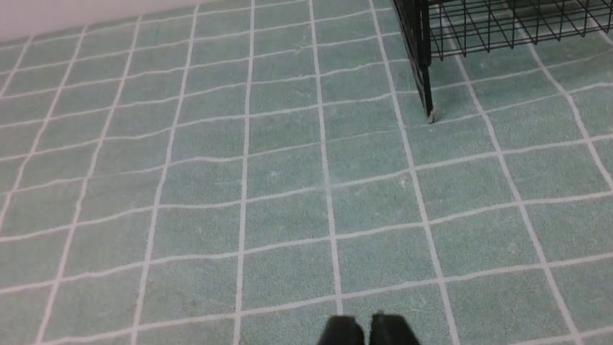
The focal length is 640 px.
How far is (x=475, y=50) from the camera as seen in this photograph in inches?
16.59

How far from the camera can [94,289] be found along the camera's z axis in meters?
0.32

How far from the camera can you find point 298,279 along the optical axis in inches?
11.64

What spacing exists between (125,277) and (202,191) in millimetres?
65

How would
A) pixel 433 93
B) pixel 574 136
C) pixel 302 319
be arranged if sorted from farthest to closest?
pixel 433 93 > pixel 574 136 > pixel 302 319

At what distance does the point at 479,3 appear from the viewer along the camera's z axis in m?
0.47

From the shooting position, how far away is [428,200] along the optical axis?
12.60 inches

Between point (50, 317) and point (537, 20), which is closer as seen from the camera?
point (50, 317)

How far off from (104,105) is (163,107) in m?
0.04

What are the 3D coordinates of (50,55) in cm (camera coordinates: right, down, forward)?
(-19.7, -9.0, 52.1)

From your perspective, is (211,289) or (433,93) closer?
(211,289)

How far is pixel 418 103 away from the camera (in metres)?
0.39

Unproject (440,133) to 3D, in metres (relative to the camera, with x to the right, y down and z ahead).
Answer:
(0.076, -0.022, 0.360)

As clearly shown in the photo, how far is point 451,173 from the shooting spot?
33.2cm

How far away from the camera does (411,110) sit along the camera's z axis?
38.3 centimetres

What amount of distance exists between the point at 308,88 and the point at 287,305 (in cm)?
17.9

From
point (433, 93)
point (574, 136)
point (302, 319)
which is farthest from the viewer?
point (433, 93)

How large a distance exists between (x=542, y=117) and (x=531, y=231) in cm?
9.0

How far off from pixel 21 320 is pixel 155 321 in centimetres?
6.6

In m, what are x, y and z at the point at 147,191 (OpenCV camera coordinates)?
(-0.088, 0.011, 0.366)

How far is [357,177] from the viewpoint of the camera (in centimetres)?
34.4
